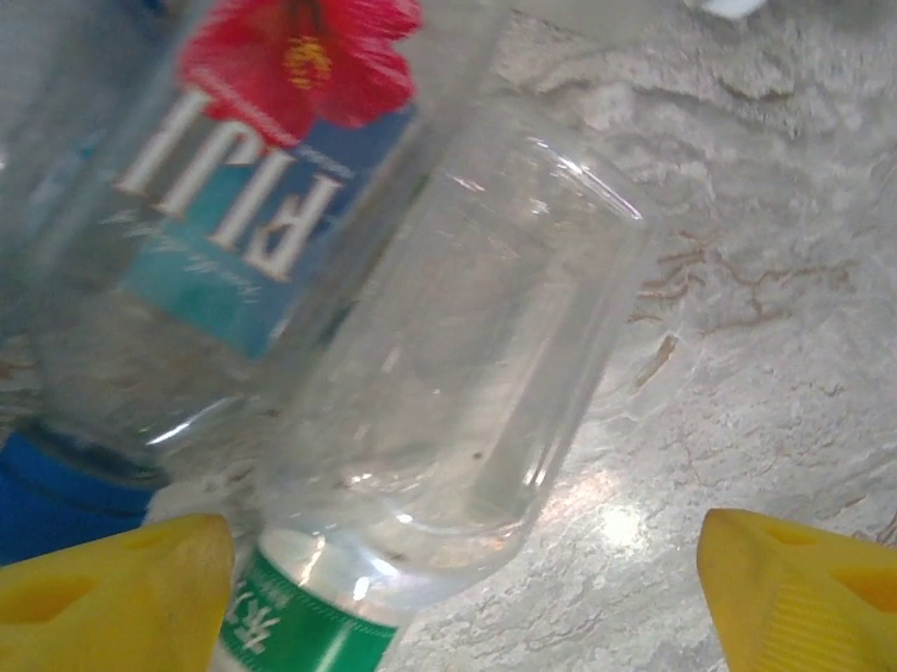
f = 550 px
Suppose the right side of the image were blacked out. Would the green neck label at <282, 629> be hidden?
No.
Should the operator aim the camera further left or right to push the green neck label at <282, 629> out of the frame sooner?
Right.
